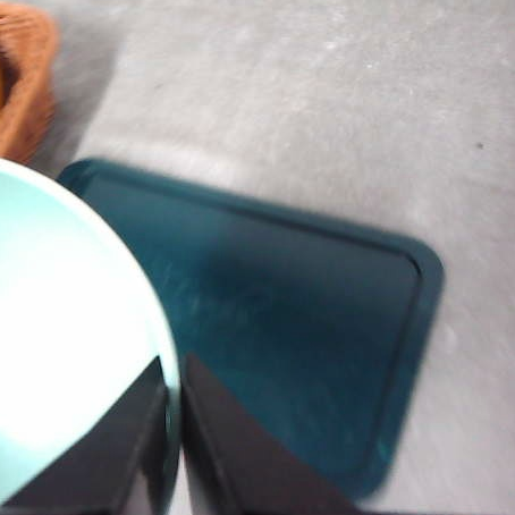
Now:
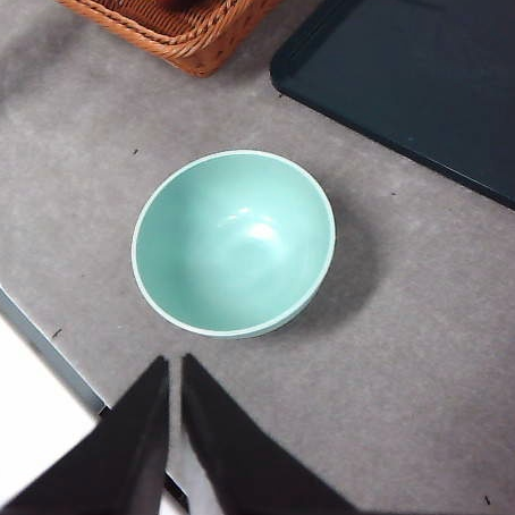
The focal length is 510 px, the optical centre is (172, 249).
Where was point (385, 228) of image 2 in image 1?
out of view
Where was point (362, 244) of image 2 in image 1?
out of view
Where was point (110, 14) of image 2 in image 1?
out of view
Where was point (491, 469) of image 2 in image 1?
out of view
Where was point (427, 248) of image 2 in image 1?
out of view
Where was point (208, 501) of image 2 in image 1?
on the gripper
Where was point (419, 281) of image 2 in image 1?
out of view
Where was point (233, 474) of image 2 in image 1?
on the gripper
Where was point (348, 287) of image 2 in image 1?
out of view
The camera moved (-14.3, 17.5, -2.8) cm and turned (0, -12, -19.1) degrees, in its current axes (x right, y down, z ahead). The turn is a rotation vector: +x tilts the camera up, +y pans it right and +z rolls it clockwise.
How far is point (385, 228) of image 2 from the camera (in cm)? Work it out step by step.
In image 1: out of view, so can't triangulate
Depth by eye ≈ 32.8 cm
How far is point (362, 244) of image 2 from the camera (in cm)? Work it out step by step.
In image 1: out of view, so can't triangulate
Depth by eye ≈ 32.8 cm
